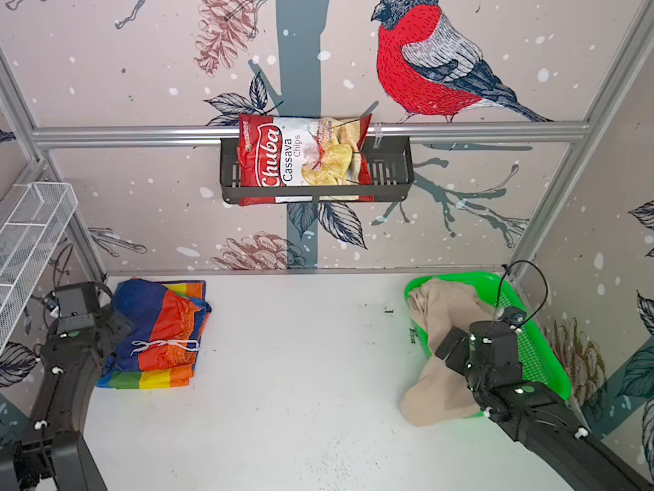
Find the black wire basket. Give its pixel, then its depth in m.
(392, 169), 0.972 m
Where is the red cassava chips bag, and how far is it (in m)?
(273, 151), 0.910 m
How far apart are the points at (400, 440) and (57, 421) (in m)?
0.681
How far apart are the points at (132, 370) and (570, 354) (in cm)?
103.6
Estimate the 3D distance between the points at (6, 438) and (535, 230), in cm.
134.1
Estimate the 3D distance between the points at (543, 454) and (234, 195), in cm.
73.4
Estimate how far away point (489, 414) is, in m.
0.611
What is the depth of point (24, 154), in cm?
96.9
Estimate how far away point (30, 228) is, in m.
0.904
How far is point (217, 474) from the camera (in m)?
0.877
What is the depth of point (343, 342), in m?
1.079
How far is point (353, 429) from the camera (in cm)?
93.2
